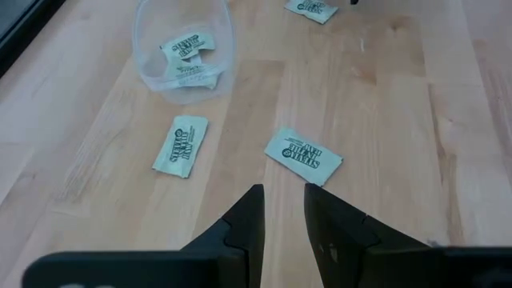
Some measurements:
1. Imagine looking back at the camera from the far side of the scene. Would the green-white paper Truvia sachet at pixel 308,158 be on your right or left compared to the green sachet at pixel 174,160?
left
2. To line the green sachet at pixel 174,160 up vertically with the green-white paper Truvia sachet at pixel 308,158 in the picture, must the green sachet at pixel 174,160 slide to the left?
no
